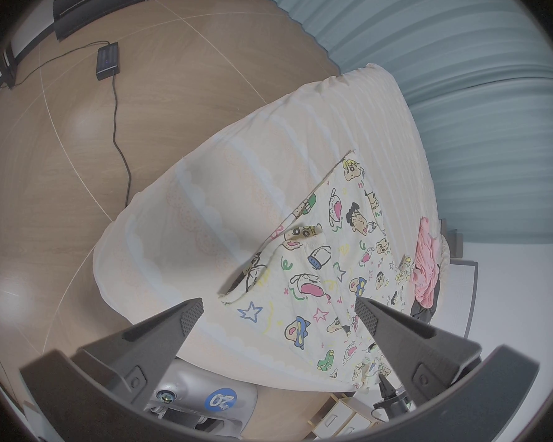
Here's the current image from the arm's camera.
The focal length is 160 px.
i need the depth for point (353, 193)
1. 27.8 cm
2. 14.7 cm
1.
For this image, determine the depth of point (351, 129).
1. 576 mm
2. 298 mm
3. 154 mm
2.
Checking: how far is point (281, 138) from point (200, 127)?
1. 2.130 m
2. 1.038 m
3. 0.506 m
3.
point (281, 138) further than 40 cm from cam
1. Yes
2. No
2.
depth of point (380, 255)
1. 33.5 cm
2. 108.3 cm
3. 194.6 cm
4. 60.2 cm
1.
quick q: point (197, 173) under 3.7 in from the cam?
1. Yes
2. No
2.
